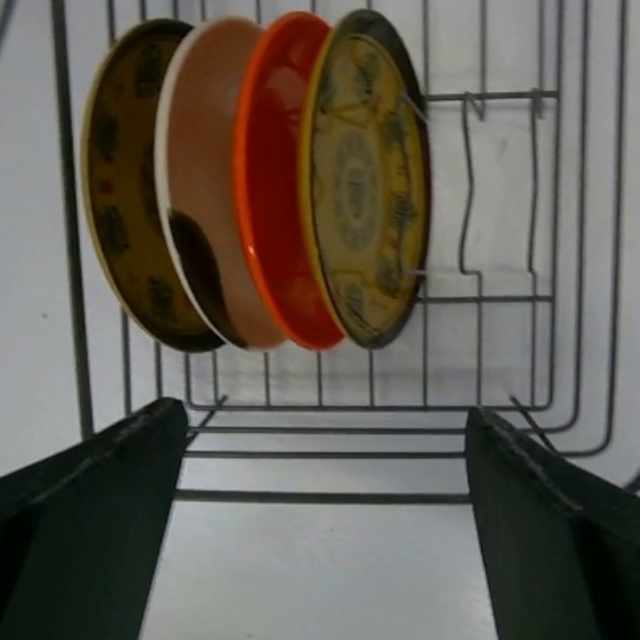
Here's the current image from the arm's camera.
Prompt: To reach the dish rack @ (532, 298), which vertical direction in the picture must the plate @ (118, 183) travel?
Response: Down.

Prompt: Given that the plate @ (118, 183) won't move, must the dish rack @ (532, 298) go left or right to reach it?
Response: Left.

